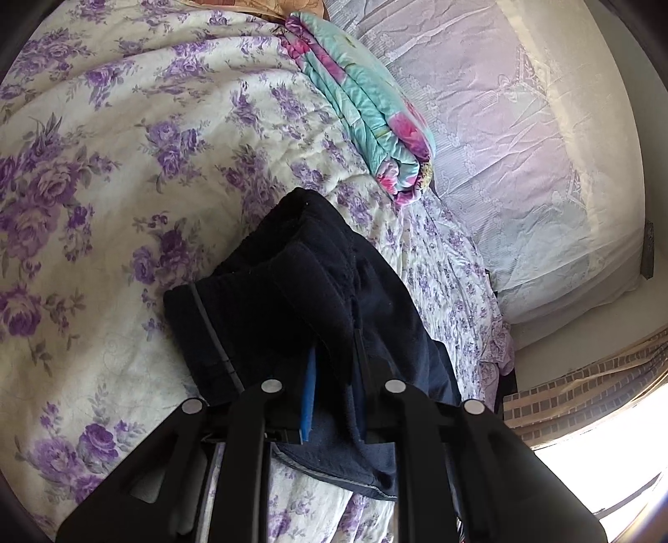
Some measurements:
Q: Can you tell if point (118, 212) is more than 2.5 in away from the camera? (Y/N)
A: Y
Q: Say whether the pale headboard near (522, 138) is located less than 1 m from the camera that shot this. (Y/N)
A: Y
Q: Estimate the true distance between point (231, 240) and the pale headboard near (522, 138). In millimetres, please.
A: 923 mm
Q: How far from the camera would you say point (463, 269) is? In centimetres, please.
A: 79.8 cm
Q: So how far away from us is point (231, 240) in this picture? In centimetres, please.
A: 14.6 cm
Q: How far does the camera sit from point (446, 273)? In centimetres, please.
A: 76.2 cm
